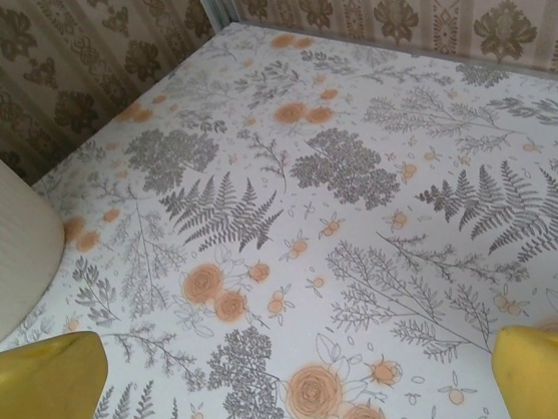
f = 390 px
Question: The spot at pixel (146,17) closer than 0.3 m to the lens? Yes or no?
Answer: No

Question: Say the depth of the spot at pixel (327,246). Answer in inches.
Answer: 14.1 in

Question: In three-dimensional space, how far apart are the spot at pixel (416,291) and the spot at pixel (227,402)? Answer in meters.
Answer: 0.169 m

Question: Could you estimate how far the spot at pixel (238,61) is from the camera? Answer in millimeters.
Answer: 605 mm

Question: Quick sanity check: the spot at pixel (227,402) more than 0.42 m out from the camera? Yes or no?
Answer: No

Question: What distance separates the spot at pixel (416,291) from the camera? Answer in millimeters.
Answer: 308 mm

